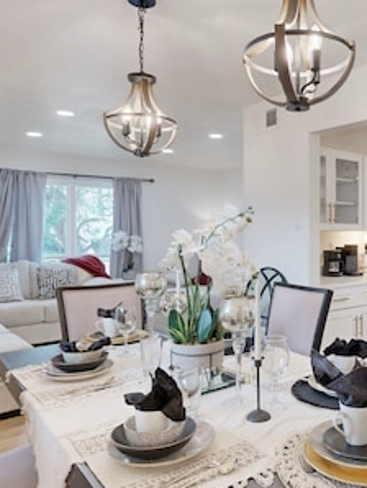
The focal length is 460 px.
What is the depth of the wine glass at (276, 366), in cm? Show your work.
Opposite edges: (277, 334), (271, 406)
Actual span ≈ 23.1 cm
Apparent span = sqrt((277 - 271)^2 + (406 - 334)^2) = 72 px
Depth = focal length * actual span / apparent span = 460 * 23.1 / 72 = 147.6 cm
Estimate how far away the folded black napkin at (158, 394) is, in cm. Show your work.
Opposite edges: (152, 378), (185, 418)
Actual span ≈ 12.8 cm
Apparent span = sqrt((185 - 152)^2 + (418 - 378)^2) = 52 px
Depth = focal length * actual span / apparent span = 460 * 12.8 / 52 = 113.2 cm
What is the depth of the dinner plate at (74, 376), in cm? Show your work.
Opposite edges: (45, 373), (111, 368)
Actual span ≈ 24.9 cm
Apparent span = sqrt((111 - 45)^2 + (373 - 368)^2) = 66 px
Depth = focal length * actual span / apparent span = 460 * 24.9 / 66 = 173.5 cm
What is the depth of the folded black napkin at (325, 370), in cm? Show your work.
Opposite edges: (312, 350), (339, 378)
Actual span ≈ 11.3 cm
Apparent span = sqrt((339 - 312)^2 + (378 - 350)^2) = 39 px
Depth = focal length * actual span / apparent span = 460 * 11.3 / 39 = 133.3 cm
